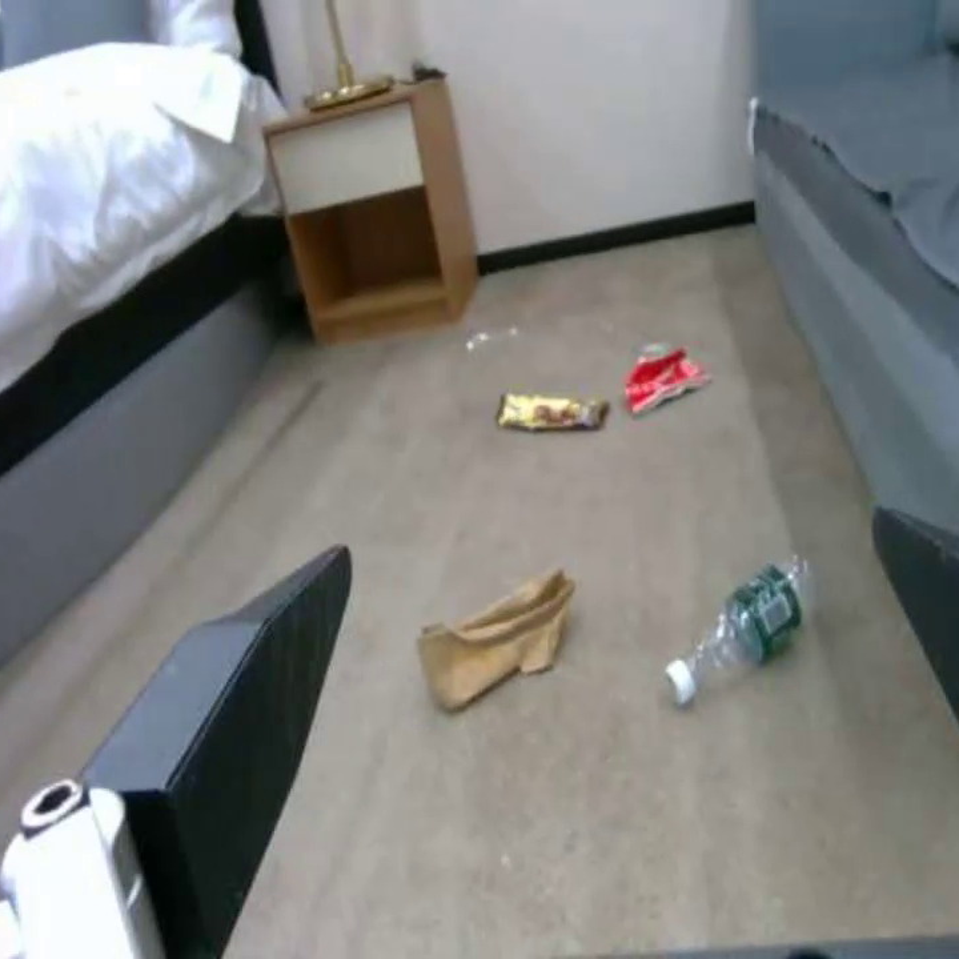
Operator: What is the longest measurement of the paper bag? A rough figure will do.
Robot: 0.17 meters
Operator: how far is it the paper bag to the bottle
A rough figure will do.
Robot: 0.27 meters
